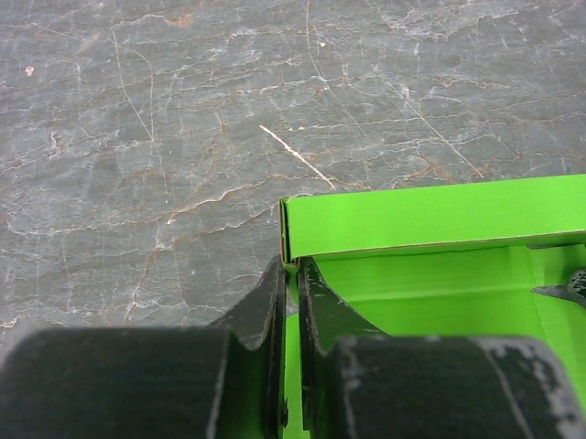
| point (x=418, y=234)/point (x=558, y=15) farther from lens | point (x=558, y=15) |
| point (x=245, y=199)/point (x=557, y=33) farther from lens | point (x=557, y=33) |
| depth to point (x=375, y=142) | 0.230m |
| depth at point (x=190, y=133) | 0.245m |
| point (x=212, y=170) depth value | 0.231m |
